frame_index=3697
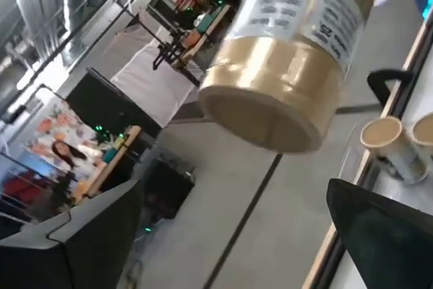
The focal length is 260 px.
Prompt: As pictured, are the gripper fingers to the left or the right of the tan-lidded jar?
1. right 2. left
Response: 2

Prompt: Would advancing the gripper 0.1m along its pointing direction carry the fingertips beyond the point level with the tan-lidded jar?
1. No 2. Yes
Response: 1

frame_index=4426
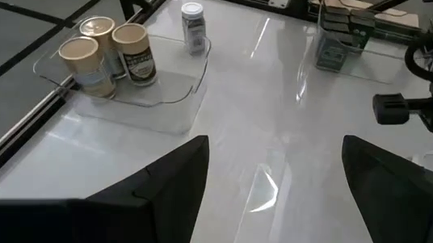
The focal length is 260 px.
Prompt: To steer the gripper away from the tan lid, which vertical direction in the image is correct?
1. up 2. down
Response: 2

